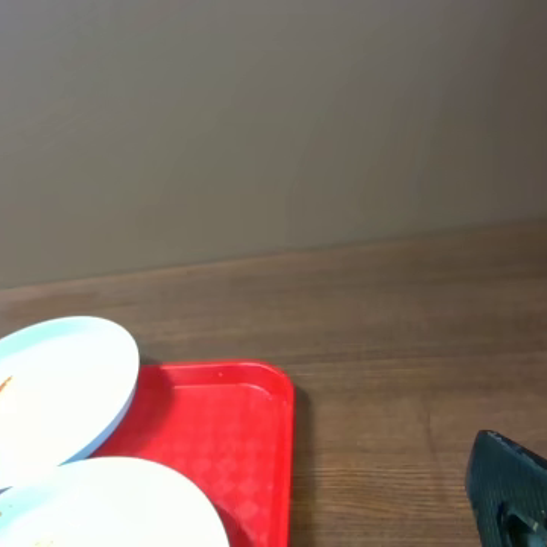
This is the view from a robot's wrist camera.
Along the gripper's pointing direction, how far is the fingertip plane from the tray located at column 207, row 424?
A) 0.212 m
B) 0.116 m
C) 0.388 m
A
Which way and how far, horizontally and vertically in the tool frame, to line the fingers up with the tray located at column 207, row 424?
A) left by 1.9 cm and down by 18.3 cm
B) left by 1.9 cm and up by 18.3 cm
A
